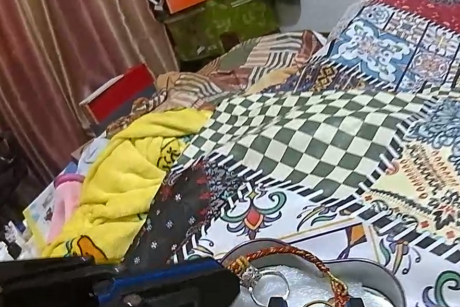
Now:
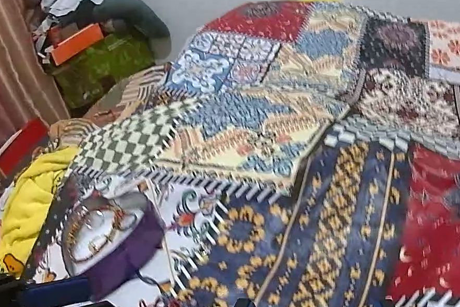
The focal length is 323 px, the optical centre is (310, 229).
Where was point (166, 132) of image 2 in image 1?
[385, 142]
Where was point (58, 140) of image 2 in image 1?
[166, 93]
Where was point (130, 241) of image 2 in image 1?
out of view
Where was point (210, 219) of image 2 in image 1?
out of view
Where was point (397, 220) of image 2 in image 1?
out of view
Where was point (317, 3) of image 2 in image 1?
out of view
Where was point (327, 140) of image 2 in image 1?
out of view
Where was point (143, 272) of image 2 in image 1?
out of view
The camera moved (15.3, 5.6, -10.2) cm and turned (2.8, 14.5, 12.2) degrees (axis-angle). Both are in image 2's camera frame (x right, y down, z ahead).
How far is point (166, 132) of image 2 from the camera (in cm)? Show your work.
In image 1: (385, 142)
Lens distortion: too large to triangulate
Estimated depth ≈ 34.1 cm
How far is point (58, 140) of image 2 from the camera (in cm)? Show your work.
In image 1: (166, 93)
Lens distortion: too large to triangulate
Estimated depth ≈ 79.1 cm
